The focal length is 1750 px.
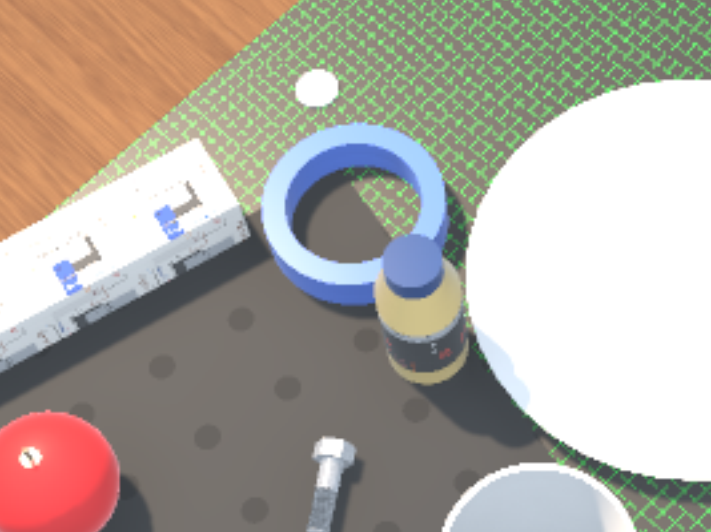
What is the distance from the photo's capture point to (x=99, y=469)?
884mm

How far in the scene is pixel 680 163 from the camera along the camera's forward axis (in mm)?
980

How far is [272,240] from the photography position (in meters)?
0.965

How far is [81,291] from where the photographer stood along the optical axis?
951mm

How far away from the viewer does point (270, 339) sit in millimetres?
964

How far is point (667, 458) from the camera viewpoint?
890mm

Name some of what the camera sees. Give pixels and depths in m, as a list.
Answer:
- bolt (328, 482): 0.904 m
